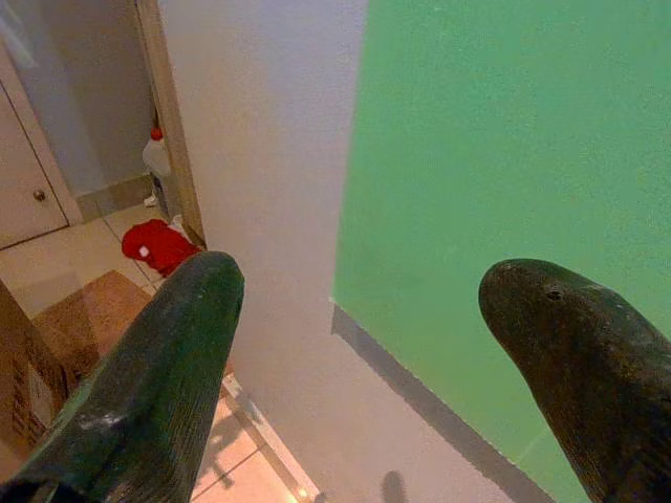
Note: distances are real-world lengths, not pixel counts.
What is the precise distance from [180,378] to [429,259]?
0.622 feet

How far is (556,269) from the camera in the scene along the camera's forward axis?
86 millimetres

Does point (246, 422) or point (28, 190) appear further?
point (28, 190)

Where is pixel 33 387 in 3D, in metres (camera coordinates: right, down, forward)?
(-0.474, 0.222, 0.667)

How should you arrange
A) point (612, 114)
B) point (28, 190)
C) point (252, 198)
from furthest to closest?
1. point (28, 190)
2. point (252, 198)
3. point (612, 114)

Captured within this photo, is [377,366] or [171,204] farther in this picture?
[171,204]

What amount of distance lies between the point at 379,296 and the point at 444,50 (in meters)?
0.16

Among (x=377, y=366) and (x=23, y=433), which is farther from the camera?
(x=23, y=433)

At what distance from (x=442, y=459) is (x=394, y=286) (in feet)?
0.56

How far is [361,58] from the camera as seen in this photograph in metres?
0.22

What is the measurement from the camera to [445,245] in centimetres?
22.5

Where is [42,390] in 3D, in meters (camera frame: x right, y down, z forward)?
(-0.482, 0.238, 0.700)

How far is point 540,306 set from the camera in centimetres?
8.1

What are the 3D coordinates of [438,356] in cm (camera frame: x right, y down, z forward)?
(6.7, 6.9, 26.5)

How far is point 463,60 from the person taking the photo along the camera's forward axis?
0.18 m

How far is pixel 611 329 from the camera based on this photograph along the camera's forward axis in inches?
2.63

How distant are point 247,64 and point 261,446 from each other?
690mm

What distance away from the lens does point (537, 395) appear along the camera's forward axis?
85 mm

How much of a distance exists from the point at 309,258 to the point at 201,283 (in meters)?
0.29

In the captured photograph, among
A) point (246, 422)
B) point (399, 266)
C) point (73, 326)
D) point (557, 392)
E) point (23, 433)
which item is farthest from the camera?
point (73, 326)

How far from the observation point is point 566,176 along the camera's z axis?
16.3 cm

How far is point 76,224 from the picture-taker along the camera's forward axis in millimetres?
1178

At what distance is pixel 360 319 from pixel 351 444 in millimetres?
242
